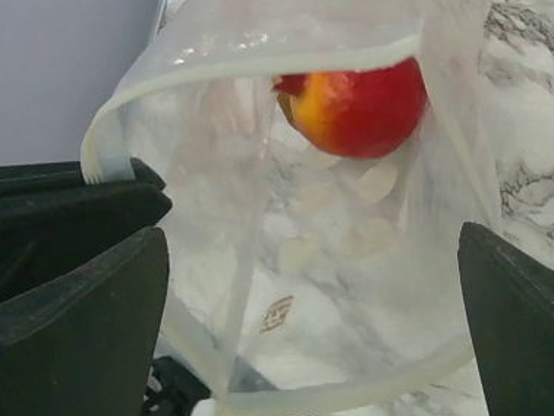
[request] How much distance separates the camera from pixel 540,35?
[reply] 31.0 centimetres
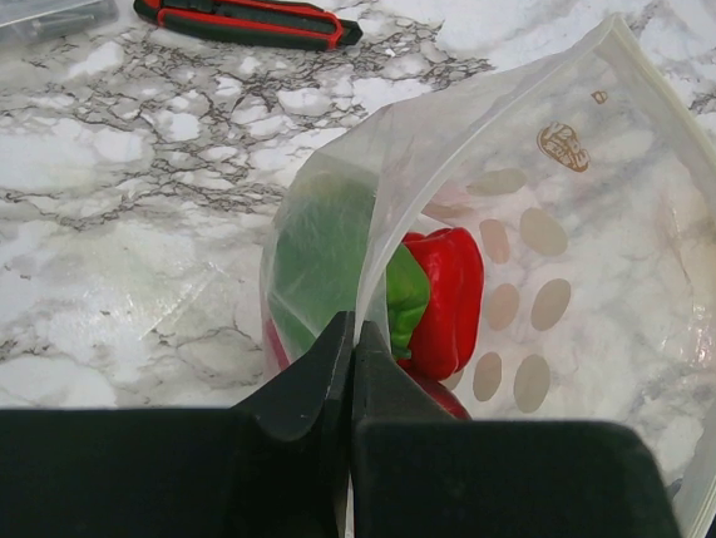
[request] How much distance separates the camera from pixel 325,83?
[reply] 38.0 centimetres
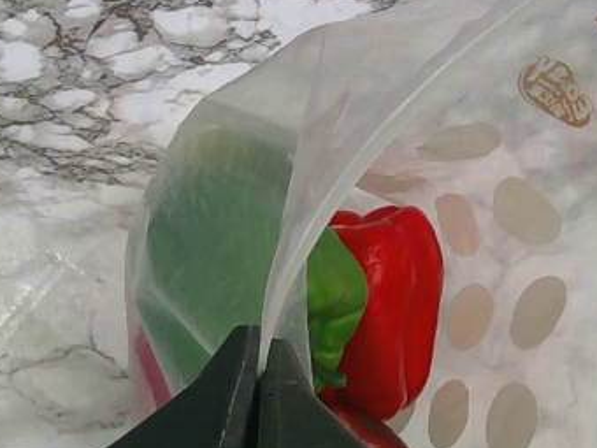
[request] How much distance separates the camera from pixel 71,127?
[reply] 35.0 centimetres
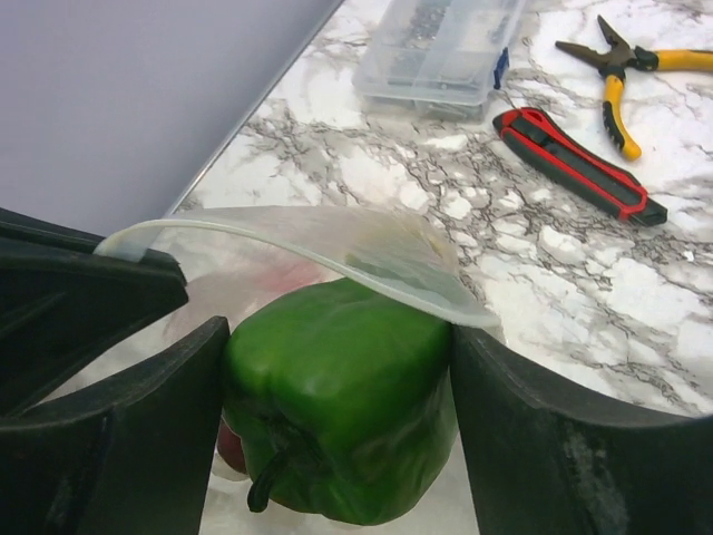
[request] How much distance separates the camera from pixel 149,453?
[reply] 8.5 centimetres
